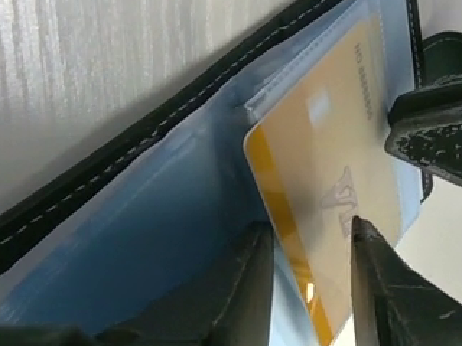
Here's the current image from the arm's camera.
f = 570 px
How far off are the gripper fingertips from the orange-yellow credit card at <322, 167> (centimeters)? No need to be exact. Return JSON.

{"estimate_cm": 2}

